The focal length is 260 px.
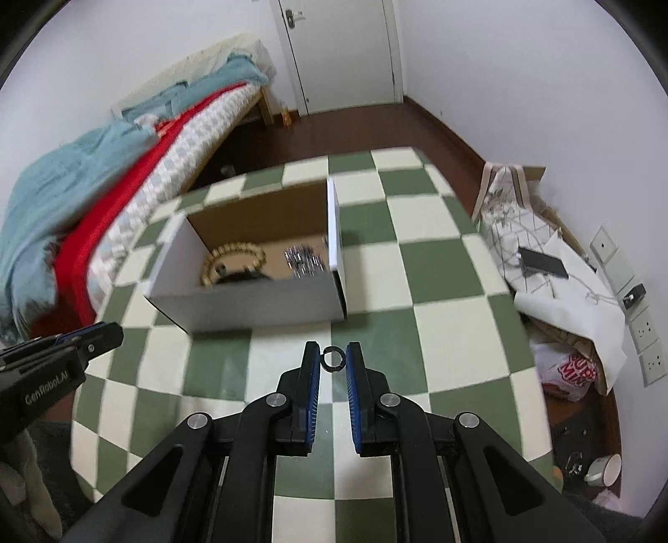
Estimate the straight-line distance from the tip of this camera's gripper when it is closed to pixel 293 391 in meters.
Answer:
0.050

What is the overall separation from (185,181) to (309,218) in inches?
22.89

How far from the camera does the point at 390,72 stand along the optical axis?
1.586 metres

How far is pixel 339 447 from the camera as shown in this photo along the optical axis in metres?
0.164

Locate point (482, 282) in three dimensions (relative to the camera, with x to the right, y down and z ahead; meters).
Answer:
(0.148, -0.002, 0.224)

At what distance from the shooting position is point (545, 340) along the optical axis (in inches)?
17.81

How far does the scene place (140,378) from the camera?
8.62 inches

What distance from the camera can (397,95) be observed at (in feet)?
5.783

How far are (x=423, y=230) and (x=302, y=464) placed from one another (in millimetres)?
262

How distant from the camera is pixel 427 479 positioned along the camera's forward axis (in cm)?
4.2

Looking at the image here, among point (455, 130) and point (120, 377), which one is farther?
point (455, 130)

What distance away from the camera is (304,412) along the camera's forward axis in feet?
0.234

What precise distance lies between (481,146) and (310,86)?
4.963ft

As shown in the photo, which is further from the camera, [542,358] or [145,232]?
[542,358]

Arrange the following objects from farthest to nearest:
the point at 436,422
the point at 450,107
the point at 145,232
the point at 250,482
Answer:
the point at 450,107 > the point at 145,232 > the point at 436,422 > the point at 250,482

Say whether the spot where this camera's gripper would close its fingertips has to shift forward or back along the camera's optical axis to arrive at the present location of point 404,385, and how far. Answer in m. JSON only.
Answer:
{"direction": "forward", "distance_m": 0.056}

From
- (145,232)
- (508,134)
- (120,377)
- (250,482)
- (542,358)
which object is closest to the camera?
(250,482)

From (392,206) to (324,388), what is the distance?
0.229m

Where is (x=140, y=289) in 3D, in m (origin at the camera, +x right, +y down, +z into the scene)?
(-0.285, 0.008, 0.304)

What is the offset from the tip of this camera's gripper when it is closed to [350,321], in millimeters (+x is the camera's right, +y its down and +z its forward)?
(15, -3, 97)

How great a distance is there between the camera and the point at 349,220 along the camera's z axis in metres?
0.304

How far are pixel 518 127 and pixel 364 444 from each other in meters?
1.092

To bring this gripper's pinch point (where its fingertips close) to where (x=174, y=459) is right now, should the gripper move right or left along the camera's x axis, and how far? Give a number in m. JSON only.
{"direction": "left", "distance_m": 0.043}

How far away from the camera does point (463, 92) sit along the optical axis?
3.004 ft

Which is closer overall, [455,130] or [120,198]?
[120,198]

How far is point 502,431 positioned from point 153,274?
337 mm

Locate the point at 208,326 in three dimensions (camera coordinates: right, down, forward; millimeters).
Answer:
(-123, 43, 234)
